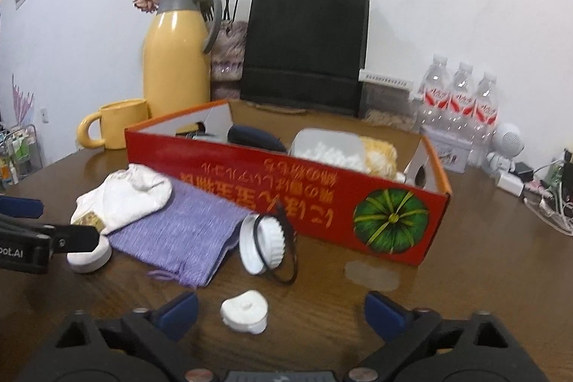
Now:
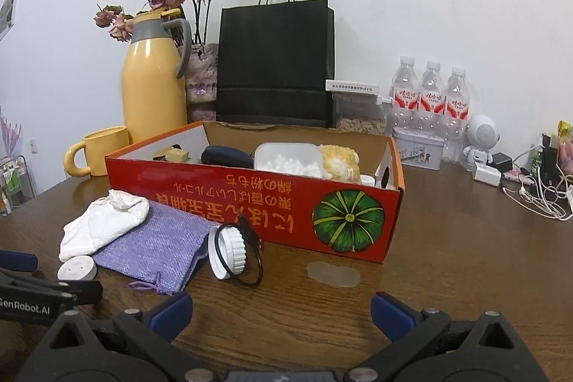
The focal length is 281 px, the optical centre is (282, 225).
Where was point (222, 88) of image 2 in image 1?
[248, 67]
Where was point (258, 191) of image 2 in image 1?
[298, 180]
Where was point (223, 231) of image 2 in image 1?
[262, 222]
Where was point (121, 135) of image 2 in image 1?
[140, 108]
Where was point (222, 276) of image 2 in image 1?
[255, 270]
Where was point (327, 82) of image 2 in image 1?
[361, 71]
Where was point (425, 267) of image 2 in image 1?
[458, 275]
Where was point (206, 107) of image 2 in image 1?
[230, 86]
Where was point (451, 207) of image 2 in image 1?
[477, 213]
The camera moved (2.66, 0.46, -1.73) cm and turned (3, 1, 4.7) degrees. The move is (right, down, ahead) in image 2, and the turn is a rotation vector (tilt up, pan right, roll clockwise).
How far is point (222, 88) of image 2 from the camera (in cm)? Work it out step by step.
Match in image 1: (248, 67)
Lens distortion: too large to triangulate
Depth: about 58.0 cm
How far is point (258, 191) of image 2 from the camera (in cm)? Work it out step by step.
Match in image 1: (298, 180)
Lens distortion: small
Without the rotation = (298, 180) rotated by (-3, -1, -4.7) degrees = (290, 194)
Shift in x = 290 - 258 = 32 px
Pixels from centre = 290 - 282 = 8 px
Depth = (focal length * move right - pixels from centre * move ahead) / shift = (281 * 2.66 - 8 * (-1.73)) / 32 = (747.46 - (-13.84)) / 32 = 761.3 / 32 = 23.8 cm
